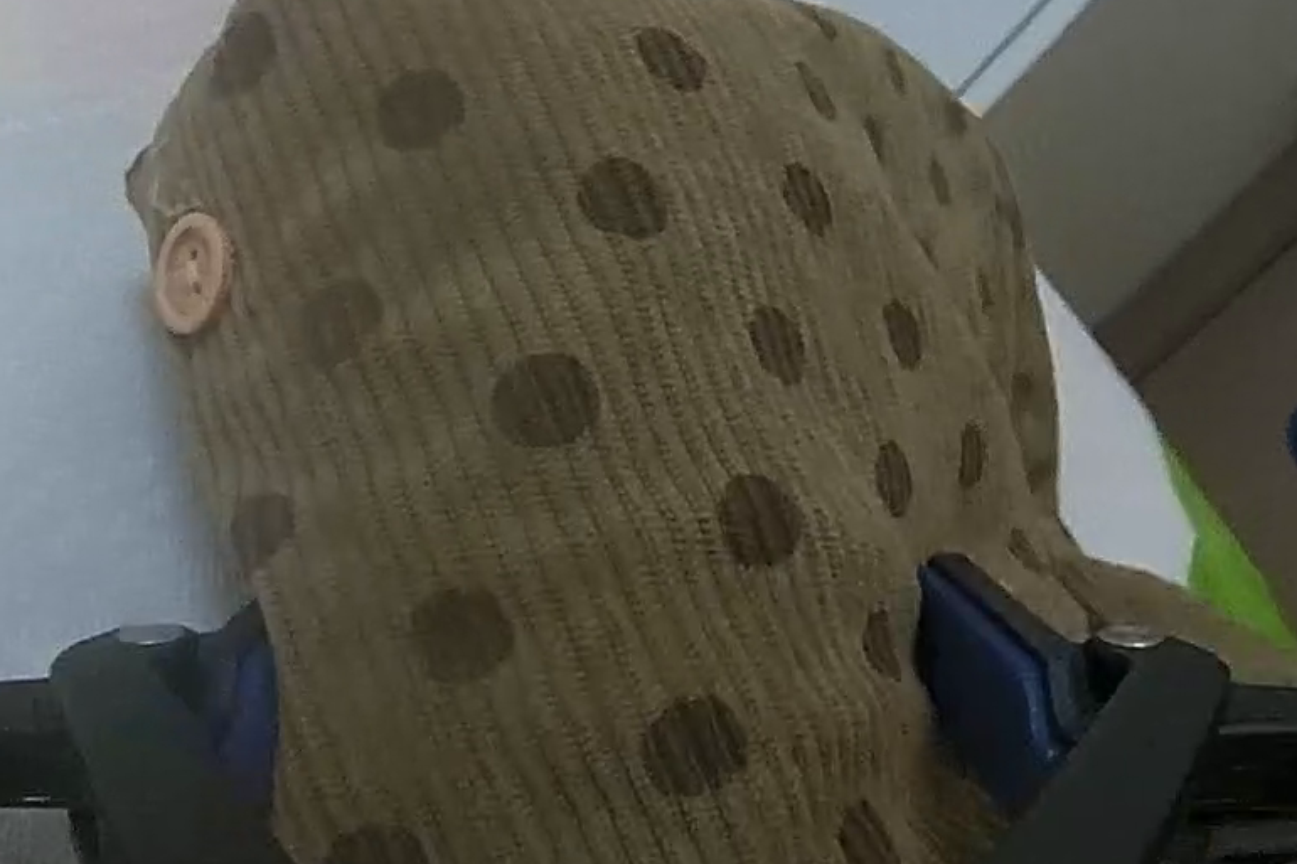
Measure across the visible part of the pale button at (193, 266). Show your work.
Real span ≈ 1.3 cm
Opposite edges: (179, 335), (204, 213)
Span in the image = sqrt((204 - 179)^2 + (335 - 213)^2) = 125 px
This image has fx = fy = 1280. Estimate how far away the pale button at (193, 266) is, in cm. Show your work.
Distance from the camera = focal length * real span / span in the image = 1280 * 1.3 / 125 = 13.3 cm
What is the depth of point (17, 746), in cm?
8.1
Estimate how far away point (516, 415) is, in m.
0.122
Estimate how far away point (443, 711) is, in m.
0.108
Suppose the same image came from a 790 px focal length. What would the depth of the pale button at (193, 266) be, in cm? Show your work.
Distance from the camera = focal length * real span / span in the image = 790 * 1.3 / 125 = 8.2 cm
